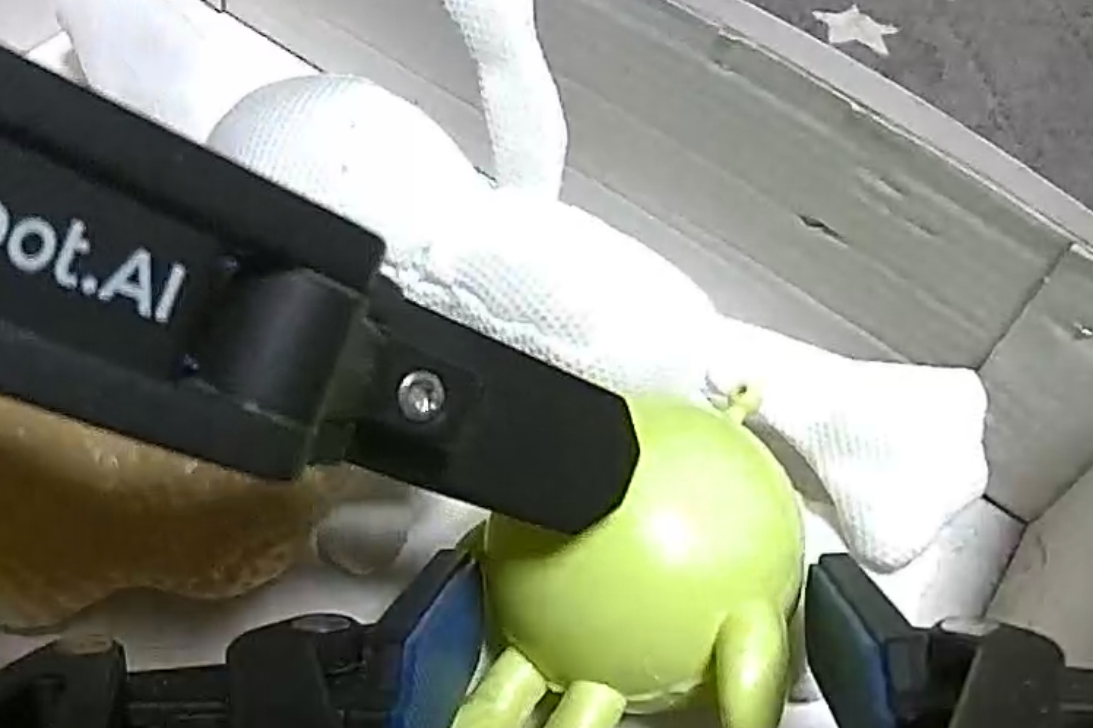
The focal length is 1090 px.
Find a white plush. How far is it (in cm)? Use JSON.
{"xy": [507, 260], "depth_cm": 18.1}
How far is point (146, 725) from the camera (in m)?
0.083
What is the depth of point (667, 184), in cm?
21.4
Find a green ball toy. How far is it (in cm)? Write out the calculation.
Location: (678, 591)
Edge pixels: (485, 584), (788, 629)
Span in the image = sqrt((788 - 485)^2 + (629 - 584)^2) = 306 px
Real span ≈ 3.9 cm
Depth = focal length * real span / span in the image = 1090 * 3.9 / 306 = 13.9 cm
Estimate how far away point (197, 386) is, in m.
0.068
